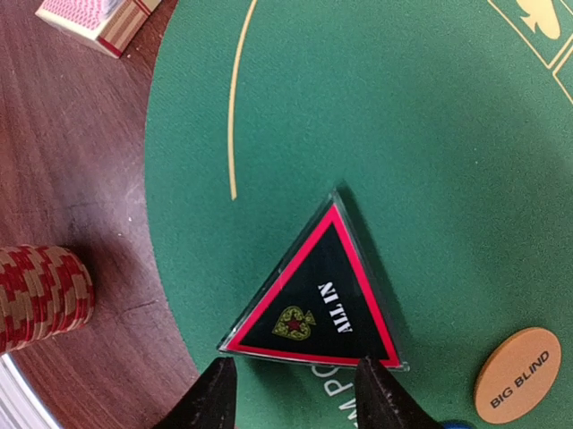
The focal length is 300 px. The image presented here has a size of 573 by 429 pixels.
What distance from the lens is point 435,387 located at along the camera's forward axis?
0.099 metres

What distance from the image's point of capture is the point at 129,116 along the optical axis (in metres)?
0.110

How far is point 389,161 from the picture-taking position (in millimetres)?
100

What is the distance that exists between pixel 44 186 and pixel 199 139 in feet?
0.295

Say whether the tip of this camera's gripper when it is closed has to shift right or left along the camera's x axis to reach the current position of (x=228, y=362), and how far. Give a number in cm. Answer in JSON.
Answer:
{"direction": "left", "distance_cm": 2.1}

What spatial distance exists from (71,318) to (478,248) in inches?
6.43

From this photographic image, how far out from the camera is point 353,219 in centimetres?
10.2

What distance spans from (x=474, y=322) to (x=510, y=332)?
0.022 m

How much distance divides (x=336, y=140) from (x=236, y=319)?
0.227 ft

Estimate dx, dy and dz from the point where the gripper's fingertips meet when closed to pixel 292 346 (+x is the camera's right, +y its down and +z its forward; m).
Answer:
(-0.001, -0.011, 0.001)

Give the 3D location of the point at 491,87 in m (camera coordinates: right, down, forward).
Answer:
(0.080, -0.050, 0.096)

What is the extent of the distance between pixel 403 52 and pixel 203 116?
0.079 metres

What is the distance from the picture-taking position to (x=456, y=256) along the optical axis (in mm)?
99

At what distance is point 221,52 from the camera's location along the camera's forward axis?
105mm

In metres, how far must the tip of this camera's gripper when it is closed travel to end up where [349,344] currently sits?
0.021

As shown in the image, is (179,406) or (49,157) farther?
(49,157)

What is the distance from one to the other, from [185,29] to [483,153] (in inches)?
5.07

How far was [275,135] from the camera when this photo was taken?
0.104 m

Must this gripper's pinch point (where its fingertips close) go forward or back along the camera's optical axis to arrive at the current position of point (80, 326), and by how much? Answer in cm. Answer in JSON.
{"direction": "forward", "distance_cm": 1.9}

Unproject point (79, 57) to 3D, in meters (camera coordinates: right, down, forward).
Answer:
(-0.106, -0.078, 0.113)

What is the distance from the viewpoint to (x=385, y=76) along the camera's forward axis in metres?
0.100

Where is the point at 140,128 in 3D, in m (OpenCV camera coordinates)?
(-0.061, -0.034, 0.110)

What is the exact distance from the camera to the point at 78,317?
0.334 ft

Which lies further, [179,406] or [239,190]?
[239,190]
